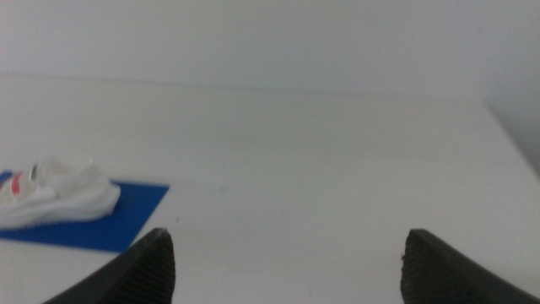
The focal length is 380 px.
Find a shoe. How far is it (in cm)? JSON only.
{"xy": [56, 192], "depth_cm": 35.8}
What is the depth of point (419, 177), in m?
0.430
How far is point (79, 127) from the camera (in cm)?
52.0
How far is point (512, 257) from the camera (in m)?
0.328
